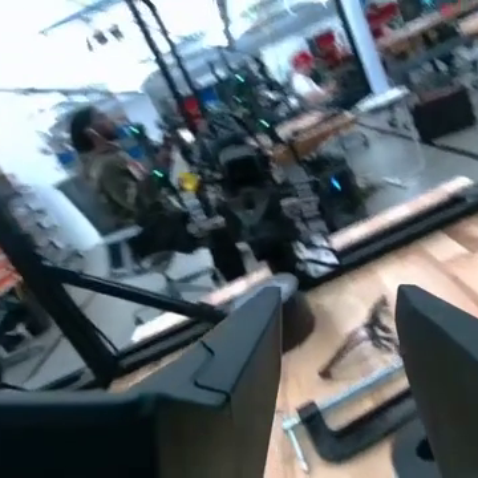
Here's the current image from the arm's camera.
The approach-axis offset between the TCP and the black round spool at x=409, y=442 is 173 millimeters.
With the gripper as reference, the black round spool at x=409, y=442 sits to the right.
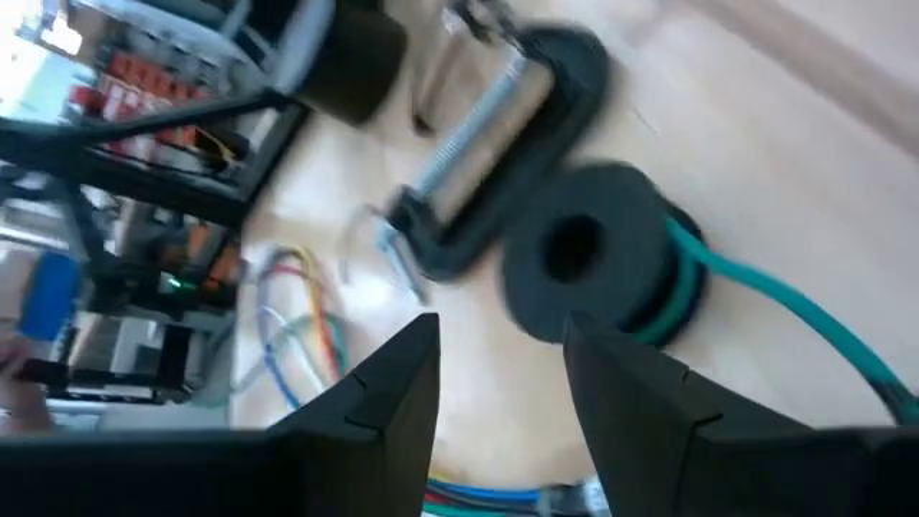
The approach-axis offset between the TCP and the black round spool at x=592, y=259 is 46 millimeters.
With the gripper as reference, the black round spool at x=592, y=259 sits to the right.
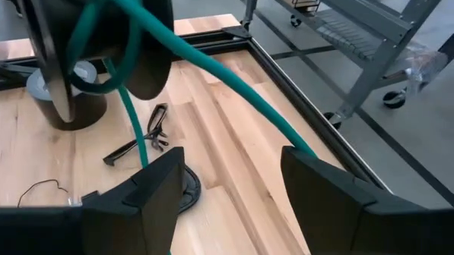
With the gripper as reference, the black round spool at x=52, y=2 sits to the left.
